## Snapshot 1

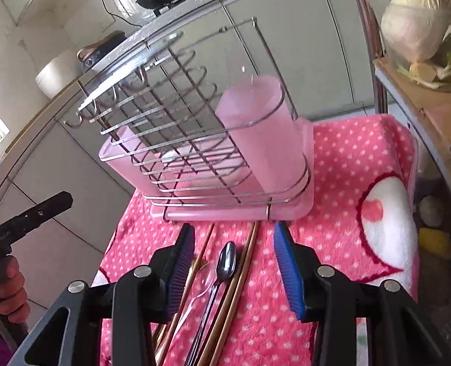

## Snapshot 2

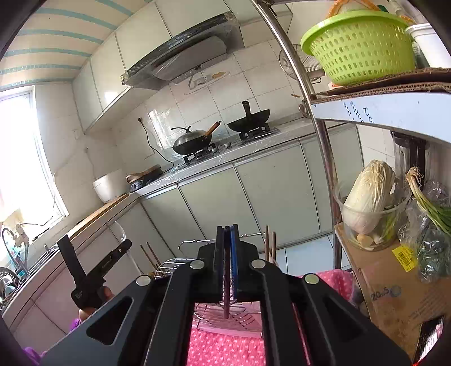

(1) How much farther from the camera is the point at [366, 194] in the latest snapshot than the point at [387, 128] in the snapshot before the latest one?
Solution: 0.046 meters.
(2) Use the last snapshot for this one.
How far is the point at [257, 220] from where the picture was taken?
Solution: 1.103 meters.
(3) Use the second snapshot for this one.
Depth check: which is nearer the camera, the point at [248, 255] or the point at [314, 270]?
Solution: The point at [248, 255].
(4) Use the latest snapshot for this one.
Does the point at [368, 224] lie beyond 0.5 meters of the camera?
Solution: No.
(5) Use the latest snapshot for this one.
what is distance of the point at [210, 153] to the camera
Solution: 1.147 meters.
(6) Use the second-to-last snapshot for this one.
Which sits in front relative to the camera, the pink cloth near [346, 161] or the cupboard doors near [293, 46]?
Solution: The pink cloth.
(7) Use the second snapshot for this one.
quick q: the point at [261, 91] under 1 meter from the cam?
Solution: No.
